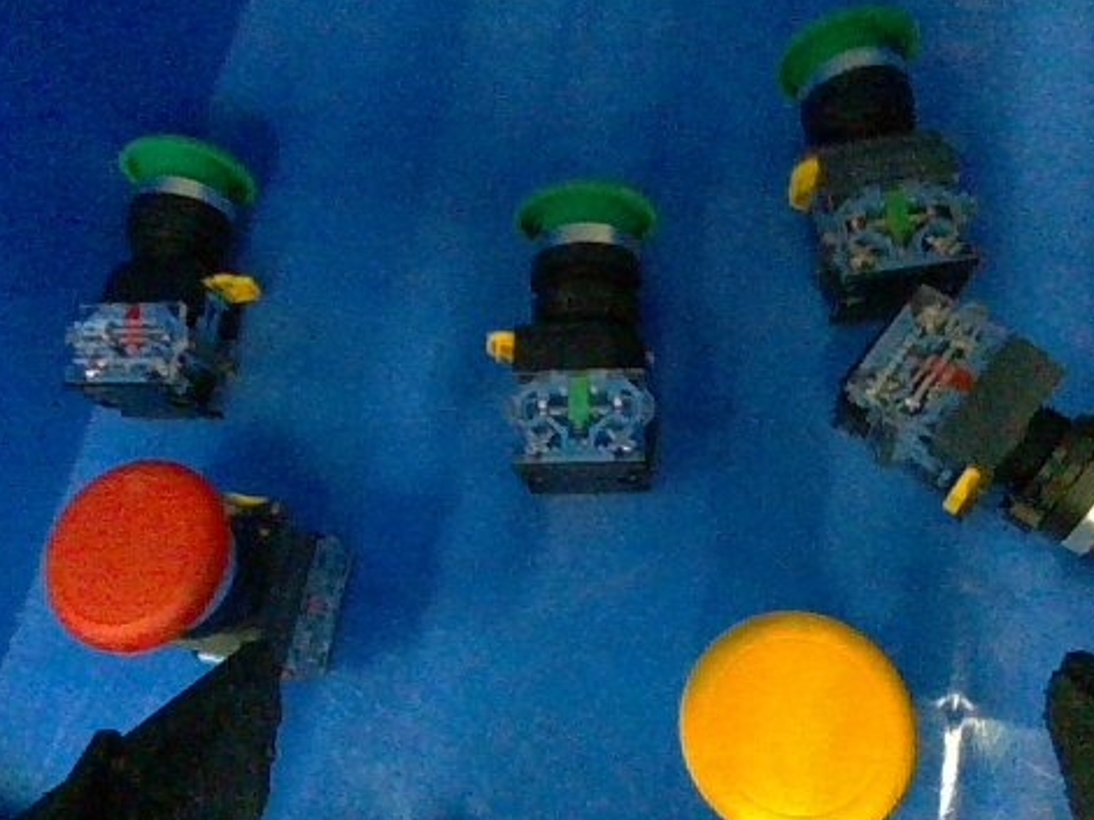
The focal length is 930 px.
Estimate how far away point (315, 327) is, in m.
0.260
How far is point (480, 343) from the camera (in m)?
0.253
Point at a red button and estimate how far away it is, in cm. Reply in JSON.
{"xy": [136, 555], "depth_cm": 17.3}
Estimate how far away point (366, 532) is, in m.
0.237
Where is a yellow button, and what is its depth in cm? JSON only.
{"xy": [797, 727], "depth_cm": 14.2}
